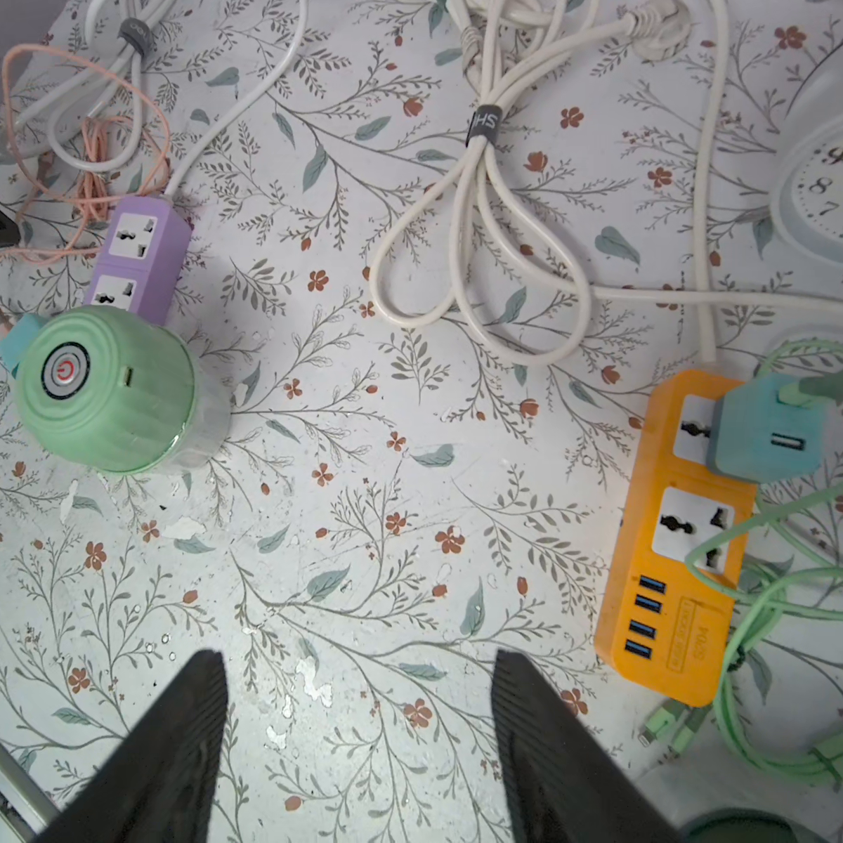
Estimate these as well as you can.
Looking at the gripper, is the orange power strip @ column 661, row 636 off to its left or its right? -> right
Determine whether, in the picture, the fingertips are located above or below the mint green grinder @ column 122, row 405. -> below
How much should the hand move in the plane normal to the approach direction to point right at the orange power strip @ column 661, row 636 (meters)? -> right 0.153 m; down 0.115 m
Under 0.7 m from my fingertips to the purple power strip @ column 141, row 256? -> yes
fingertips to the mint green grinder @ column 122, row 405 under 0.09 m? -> no
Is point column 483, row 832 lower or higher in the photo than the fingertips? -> lower
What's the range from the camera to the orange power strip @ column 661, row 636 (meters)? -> 0.240 m
